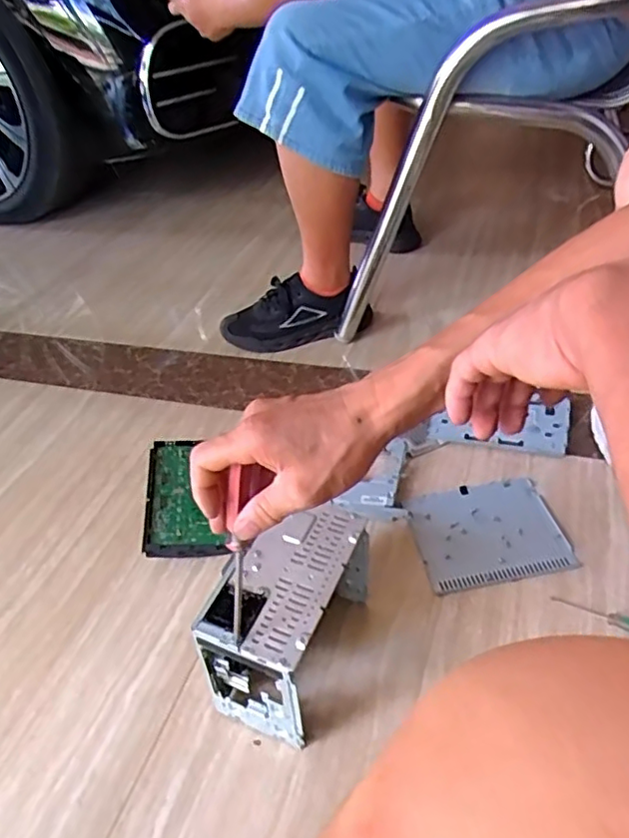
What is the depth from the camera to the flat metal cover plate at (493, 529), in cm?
80.7
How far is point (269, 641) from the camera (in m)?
0.58
